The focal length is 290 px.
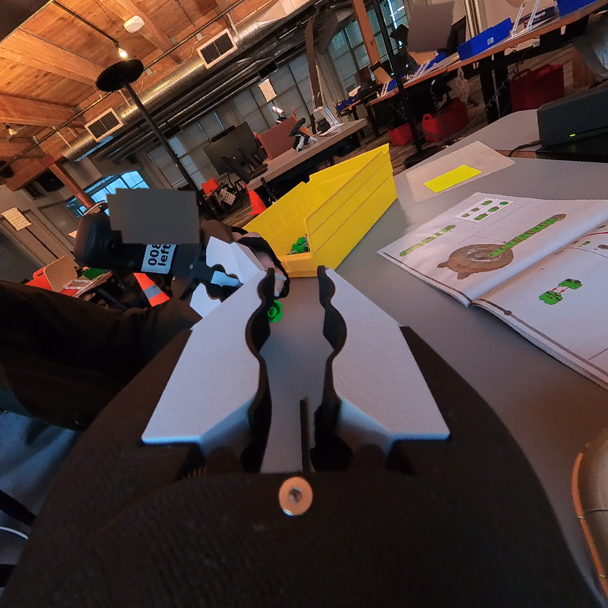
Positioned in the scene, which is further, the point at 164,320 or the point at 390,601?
the point at 164,320

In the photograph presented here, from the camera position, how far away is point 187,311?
0.857ft

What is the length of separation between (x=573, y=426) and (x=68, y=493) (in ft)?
0.75

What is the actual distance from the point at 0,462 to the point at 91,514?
306 mm

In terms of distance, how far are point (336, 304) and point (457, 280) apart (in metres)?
0.24

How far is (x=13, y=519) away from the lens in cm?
23.0

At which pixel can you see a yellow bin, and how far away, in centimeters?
(329, 209), 42.9 centimeters

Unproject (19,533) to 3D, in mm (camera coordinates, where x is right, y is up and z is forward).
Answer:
(-219, -175, 224)

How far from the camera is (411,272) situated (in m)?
0.35

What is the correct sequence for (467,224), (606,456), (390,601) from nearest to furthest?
(390,601) < (606,456) < (467,224)

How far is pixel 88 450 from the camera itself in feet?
0.20

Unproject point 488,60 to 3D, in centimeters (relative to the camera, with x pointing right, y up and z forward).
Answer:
(144.4, 191.3, 221.1)

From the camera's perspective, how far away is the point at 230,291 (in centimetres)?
27.5

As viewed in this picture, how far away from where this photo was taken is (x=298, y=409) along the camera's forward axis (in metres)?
0.27

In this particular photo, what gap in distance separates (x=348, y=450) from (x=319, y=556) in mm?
189

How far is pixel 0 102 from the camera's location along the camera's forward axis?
3.98m

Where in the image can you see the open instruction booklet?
(533, 279)

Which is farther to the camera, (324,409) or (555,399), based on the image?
(324,409)

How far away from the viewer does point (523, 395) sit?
19.1cm
